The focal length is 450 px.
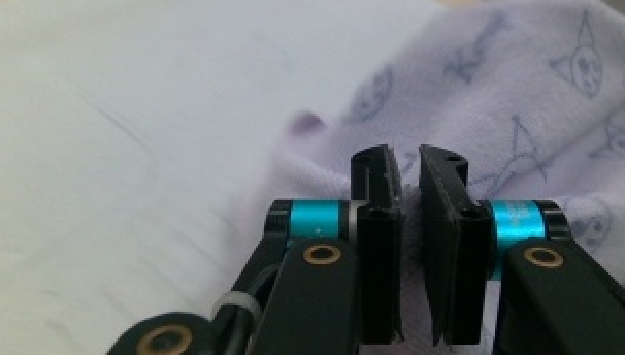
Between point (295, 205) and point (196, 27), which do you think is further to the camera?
point (196, 27)

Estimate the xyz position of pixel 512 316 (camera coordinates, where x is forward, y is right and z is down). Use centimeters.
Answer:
(6.8, 3.1, 2.2)

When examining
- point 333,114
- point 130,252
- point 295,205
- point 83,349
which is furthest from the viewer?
point 333,114

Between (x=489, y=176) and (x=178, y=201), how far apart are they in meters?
0.15

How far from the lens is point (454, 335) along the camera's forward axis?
0.267ft

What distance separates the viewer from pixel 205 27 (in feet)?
1.16

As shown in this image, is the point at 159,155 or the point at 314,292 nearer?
the point at 314,292

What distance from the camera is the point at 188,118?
10.92 inches

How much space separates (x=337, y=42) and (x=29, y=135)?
0.715 feet

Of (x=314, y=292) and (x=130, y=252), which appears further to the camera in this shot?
(x=130, y=252)

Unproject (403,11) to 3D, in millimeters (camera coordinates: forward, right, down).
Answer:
(416, 87, -159)

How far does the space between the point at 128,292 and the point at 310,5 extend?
297mm

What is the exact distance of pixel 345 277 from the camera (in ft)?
0.21

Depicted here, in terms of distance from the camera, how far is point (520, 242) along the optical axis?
0.232 ft

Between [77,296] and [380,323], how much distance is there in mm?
157

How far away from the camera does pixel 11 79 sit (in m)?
0.29

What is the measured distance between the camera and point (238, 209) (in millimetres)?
232

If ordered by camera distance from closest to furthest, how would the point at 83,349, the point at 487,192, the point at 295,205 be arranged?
the point at 295,205
the point at 487,192
the point at 83,349

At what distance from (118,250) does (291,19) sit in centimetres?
24.6

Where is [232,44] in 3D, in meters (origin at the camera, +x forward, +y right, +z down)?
(0.341, -0.059, -0.100)

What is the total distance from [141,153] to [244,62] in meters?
0.11

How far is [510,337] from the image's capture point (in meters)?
0.07

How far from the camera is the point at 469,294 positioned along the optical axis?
0.259 ft
